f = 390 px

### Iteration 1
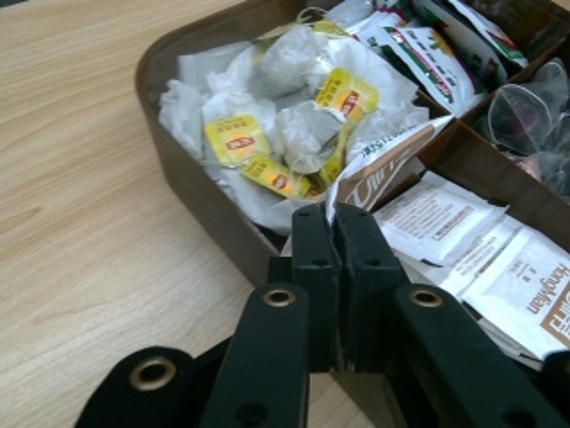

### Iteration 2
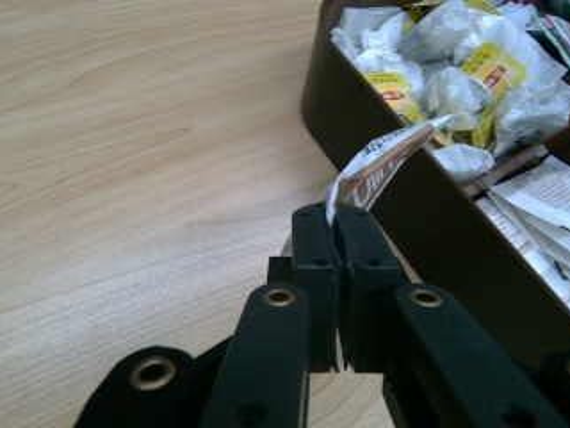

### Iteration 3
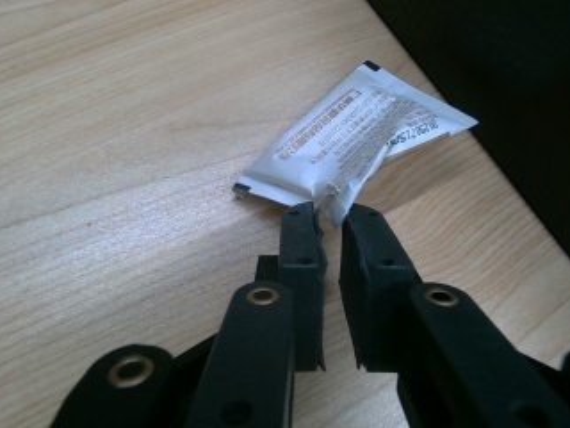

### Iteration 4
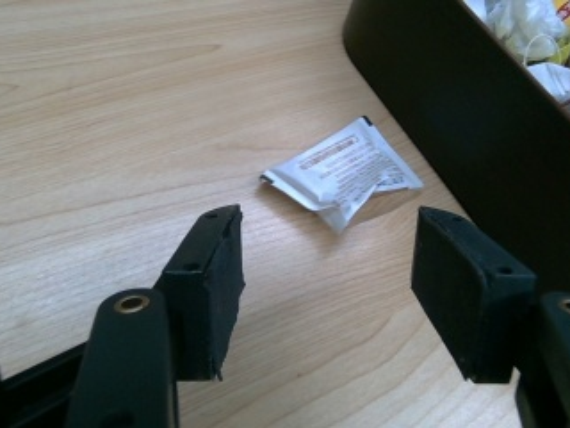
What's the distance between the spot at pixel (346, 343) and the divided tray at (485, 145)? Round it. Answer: 4 inches.
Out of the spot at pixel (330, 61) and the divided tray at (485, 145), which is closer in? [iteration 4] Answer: The divided tray at (485, 145).
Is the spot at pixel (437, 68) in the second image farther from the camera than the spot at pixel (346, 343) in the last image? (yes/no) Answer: Yes.
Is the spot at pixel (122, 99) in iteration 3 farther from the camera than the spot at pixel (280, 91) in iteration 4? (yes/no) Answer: No.
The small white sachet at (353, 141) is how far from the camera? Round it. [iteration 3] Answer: 4 inches.
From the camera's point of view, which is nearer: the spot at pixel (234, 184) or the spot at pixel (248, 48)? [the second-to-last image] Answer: The spot at pixel (234, 184).
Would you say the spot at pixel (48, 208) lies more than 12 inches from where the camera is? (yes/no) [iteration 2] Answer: No.
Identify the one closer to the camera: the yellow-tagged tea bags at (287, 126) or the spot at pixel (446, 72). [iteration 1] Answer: The yellow-tagged tea bags at (287, 126).
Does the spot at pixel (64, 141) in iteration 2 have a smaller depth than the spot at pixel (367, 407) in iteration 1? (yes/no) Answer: No.
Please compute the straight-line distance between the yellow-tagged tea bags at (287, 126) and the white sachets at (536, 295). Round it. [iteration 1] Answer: 5 inches.
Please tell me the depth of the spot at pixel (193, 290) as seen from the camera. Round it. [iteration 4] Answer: 3 inches.
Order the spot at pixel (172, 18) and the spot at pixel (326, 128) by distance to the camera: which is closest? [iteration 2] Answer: The spot at pixel (326, 128).
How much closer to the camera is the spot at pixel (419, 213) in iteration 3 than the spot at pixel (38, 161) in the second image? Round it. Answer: 3 inches.
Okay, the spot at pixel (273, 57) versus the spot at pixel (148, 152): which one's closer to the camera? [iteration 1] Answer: The spot at pixel (273, 57).
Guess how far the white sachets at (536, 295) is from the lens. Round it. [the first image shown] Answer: 7 inches.
